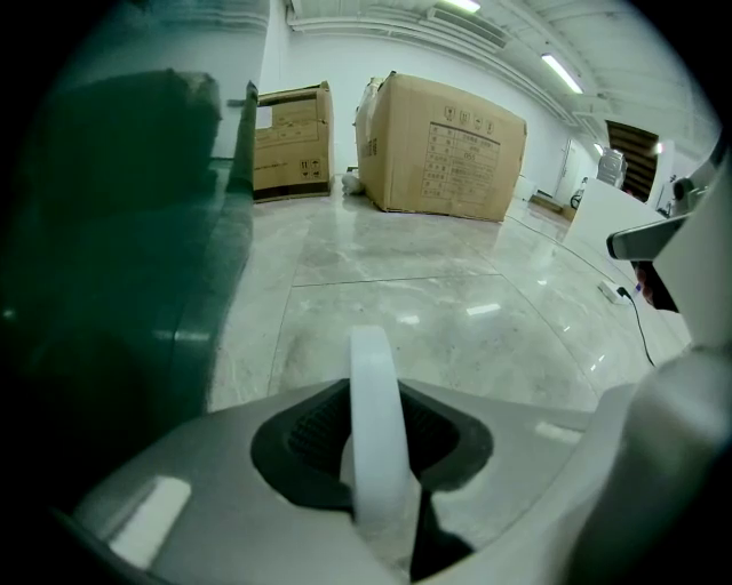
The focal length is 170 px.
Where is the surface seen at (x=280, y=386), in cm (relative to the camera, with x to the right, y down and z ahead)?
(-8.0, 8.7, 13.9)

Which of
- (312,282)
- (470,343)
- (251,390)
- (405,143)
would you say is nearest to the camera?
(251,390)

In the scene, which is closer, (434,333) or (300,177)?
(434,333)

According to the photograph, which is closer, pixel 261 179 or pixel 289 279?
pixel 289 279

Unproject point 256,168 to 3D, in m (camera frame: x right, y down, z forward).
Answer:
(-0.524, -0.598, 0.627)

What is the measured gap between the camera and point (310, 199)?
71.4 cm

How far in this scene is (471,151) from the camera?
1.364ft

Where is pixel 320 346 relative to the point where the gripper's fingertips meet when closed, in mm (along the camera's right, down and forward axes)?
(-57, 3, 66)

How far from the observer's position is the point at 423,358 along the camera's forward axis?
0.557 feet

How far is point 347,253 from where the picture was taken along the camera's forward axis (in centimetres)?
32.8

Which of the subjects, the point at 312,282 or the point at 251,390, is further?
the point at 312,282

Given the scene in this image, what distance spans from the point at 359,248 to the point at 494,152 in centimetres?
60.9

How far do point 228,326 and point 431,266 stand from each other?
1.091 feet

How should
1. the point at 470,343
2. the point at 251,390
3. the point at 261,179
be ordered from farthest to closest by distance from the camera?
the point at 261,179
the point at 470,343
the point at 251,390

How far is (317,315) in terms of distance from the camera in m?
0.208

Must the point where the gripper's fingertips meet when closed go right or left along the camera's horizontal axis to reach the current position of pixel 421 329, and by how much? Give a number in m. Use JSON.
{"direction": "right", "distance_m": 0.056}

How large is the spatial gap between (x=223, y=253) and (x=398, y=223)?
42.8 centimetres

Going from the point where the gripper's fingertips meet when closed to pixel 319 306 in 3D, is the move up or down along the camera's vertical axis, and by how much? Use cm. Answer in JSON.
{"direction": "up", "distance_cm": 3.7}

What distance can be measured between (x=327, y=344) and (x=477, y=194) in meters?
0.705

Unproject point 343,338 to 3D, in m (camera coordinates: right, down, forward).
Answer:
(-0.026, 0.049, 0.185)

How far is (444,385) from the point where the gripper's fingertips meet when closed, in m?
0.084

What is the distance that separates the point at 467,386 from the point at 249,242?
0.431 m

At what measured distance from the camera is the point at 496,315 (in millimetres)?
217

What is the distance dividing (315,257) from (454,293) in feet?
0.820

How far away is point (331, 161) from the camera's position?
2.459ft

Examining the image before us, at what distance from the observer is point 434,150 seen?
420 mm

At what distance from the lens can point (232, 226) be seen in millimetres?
214
